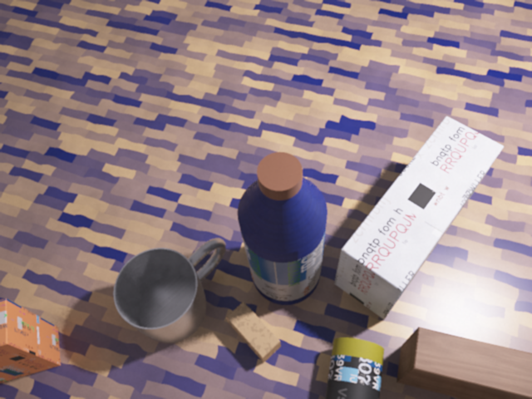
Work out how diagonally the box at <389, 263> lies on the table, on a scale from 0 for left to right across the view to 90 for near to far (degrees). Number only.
51

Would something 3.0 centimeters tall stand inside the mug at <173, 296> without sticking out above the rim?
yep

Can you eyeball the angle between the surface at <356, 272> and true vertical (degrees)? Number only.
0

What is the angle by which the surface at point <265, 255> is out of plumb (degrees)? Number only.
0

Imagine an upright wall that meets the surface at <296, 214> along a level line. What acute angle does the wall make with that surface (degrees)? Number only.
29

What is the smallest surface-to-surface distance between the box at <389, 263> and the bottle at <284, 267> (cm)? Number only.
1.5

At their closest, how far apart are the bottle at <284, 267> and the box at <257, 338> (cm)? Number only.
2.0

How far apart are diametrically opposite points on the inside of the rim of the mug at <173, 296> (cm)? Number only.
7.0

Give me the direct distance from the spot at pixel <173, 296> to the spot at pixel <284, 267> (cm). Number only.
15.0

